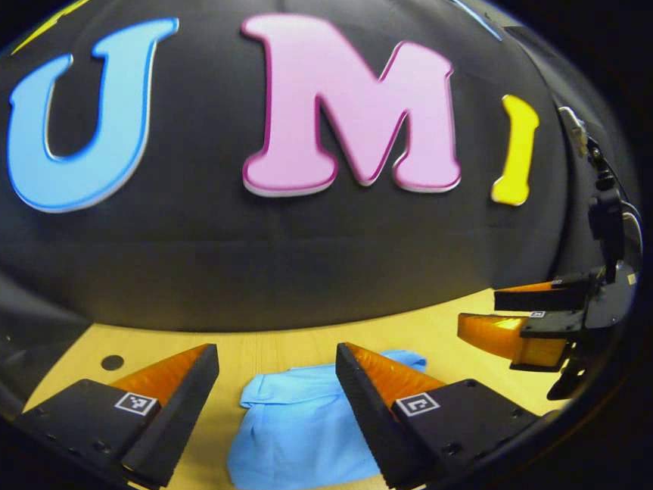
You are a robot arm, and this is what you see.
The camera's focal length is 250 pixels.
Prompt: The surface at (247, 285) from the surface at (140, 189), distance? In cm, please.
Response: 21.7 cm

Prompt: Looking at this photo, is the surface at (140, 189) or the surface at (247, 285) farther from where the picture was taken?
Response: the surface at (247, 285)

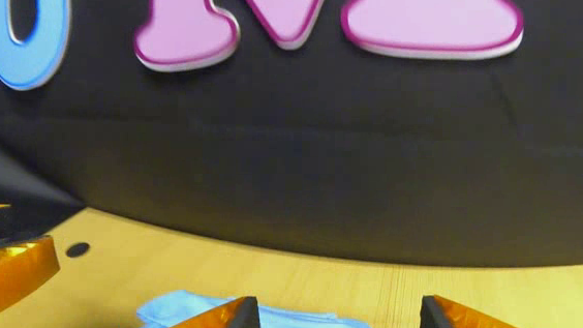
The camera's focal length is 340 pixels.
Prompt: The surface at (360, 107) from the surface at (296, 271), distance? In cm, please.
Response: 29.7 cm

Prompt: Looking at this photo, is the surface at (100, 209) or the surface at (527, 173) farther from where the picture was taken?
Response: the surface at (100, 209)

